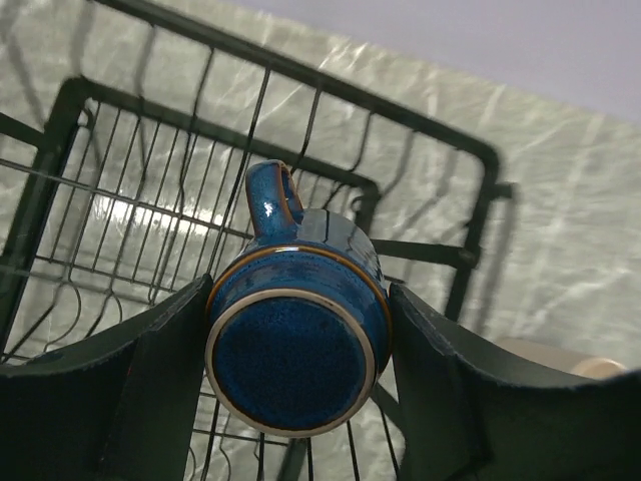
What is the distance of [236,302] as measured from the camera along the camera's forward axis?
111 millimetres

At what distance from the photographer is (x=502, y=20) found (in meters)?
0.368

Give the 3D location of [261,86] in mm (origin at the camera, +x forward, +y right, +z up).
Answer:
(405, -59, 162)

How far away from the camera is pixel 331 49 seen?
16.62 inches

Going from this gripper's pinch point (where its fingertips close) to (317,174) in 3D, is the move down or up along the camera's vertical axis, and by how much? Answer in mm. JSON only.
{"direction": "up", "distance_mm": 90}

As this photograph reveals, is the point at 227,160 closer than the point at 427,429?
No

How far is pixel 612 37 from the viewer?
0.366 metres

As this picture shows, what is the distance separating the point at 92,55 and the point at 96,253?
0.618 feet

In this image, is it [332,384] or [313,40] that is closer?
[332,384]

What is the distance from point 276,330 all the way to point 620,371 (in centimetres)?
39.6

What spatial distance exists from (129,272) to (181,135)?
0.468 ft

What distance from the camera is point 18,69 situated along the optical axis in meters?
0.357

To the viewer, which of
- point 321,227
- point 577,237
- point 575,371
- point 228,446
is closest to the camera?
point 321,227

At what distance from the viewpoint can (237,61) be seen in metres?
0.400

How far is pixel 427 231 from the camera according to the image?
45.3cm

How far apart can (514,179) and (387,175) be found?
168mm

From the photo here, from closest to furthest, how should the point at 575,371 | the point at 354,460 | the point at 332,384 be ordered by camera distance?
the point at 332,384, the point at 575,371, the point at 354,460

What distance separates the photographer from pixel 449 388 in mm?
76

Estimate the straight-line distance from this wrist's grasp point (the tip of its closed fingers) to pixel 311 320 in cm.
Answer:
3.8

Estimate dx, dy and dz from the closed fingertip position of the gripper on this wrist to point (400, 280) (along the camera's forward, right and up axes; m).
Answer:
(0.298, 0.098, -0.024)

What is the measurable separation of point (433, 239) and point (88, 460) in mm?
425

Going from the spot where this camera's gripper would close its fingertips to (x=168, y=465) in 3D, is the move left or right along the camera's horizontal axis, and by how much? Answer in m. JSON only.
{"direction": "left", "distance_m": 0.033}

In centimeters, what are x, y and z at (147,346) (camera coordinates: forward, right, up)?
(8.7, -3.8, -2.3)

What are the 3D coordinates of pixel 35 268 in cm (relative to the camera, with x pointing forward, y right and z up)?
(35.5, -26.0, -2.3)

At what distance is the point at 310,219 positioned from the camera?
0.154 metres

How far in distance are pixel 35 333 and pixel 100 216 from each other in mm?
121

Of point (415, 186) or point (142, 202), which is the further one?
point (415, 186)
